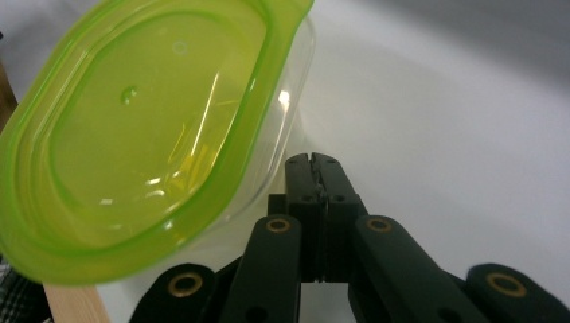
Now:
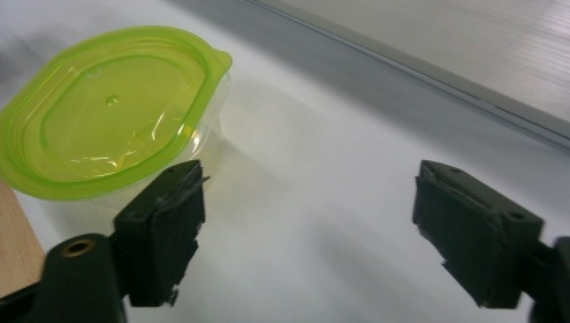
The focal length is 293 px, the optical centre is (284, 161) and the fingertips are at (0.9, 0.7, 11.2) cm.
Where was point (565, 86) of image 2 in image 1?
out of view
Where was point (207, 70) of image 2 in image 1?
[269, 18]
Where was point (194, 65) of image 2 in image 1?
[245, 13]
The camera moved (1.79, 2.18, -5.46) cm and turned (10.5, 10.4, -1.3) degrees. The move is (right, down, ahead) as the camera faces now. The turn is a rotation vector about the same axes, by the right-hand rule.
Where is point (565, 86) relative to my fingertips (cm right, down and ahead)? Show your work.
Match in image 1: out of view, so can't triangulate
Estimated depth ≈ 16.6 cm
Right of the camera = (x - centre x) × depth / focal length = (565 - 284) × 16.6 / 293 = 15.9 cm
Down from the camera = (y - centre y) × depth / focal length = (86 - 161) × 16.6 / 293 = -4.2 cm
From the fingertips = (right, down, depth) - fingertips = (15.9, -4.2, 16.6) - (0.9, 0.7, 11.2) = (15.0, -4.9, 5.4) cm
If I closed now, would that point be between the fingertips? no
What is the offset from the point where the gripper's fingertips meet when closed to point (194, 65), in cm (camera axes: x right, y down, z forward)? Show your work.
Match in image 1: (245, 13)
Lens distortion: small
Without the rotation = (245, 13) rotated by (-10.5, -10.4, 1.3) degrees = (196, 70)
Parallax in y = 70 - 65 = 5 px, too small to triangulate
Estimated depth ≈ 15.6 cm
Right of the camera = (x - centre x) × depth / focal length = (194 - 284) × 15.6 / 293 = -4.8 cm
Down from the camera = (y - centre y) × depth / focal length = (65 - 161) × 15.6 / 293 = -5.1 cm
From the fingertips = (right, down, depth) - fingertips = (-4.8, -5.1, 15.6) - (0.9, 0.7, 11.2) = (-5.7, -5.8, 4.4) cm
If I closed now, would that point be between the fingertips? no
